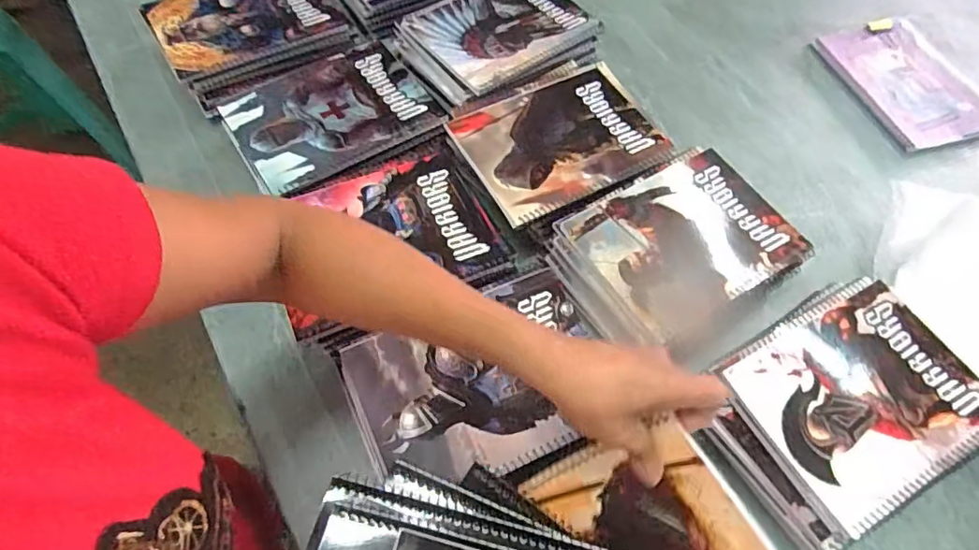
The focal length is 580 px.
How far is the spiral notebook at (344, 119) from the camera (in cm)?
62.1
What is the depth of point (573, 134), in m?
0.61
